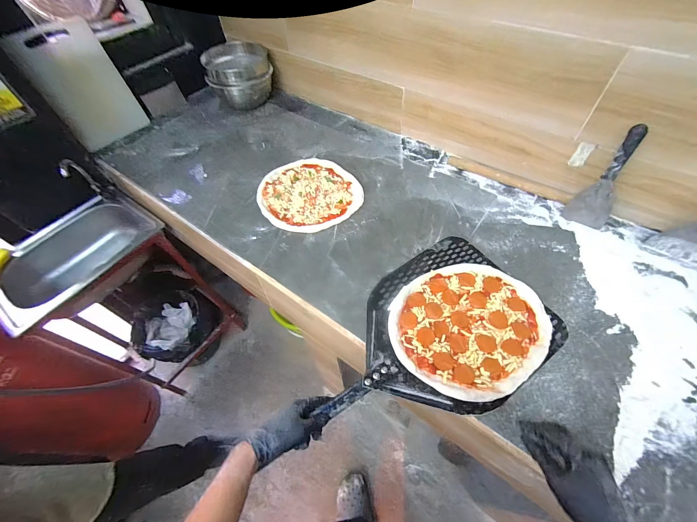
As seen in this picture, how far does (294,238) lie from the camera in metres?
0.844

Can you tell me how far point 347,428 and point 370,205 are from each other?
104.7 cm

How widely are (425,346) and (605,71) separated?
698 millimetres

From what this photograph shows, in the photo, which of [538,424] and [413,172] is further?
[413,172]

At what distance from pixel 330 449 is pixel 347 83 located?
58.85 inches

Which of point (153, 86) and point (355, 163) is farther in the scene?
point (153, 86)

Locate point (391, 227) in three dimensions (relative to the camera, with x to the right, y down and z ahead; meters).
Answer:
(0.119, -0.094, 0.853)

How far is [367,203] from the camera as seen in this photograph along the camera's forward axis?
908 mm

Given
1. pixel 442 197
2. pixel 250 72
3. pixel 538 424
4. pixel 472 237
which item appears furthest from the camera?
pixel 250 72

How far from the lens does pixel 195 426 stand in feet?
4.748

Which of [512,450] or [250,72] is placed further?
[250,72]

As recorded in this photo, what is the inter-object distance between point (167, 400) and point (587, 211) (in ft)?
6.012

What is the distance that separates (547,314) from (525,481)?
327 millimetres

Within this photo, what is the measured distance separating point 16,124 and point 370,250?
3.639ft

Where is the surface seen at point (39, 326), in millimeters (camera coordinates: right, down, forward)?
(-925, 195, 918)

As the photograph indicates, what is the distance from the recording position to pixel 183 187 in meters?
1.002

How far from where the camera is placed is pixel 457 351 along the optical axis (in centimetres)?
63.6

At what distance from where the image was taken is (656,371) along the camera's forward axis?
1.975 feet

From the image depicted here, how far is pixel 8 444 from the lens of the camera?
3.127 feet

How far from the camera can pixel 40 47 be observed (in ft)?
3.084

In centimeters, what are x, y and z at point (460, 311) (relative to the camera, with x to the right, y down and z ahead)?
(25.1, 11.4, 68.7)

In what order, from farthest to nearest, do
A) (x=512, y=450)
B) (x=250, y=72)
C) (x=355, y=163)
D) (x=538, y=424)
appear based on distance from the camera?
(x=250, y=72) → (x=355, y=163) → (x=512, y=450) → (x=538, y=424)

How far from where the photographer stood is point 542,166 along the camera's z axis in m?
0.857
